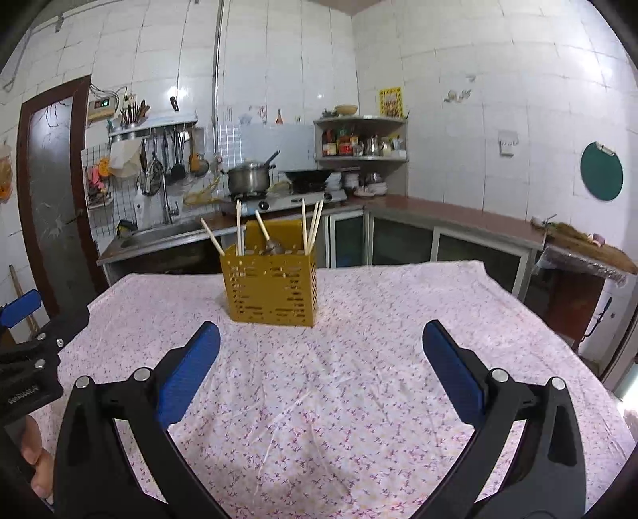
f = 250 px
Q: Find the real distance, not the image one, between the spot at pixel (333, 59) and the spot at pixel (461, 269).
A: It's about 2.16 m.
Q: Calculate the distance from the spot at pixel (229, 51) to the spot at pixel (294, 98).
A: Best guess: 0.66 m.
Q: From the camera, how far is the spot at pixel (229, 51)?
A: It's about 1.24 m away.
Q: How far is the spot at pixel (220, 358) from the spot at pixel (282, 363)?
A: That's roughly 0.10 m.
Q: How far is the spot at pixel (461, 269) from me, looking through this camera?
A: The depth is 0.57 m.
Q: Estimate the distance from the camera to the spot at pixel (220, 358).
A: Its depth is about 0.33 m.
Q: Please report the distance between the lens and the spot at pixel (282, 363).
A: Around 0.33 m.
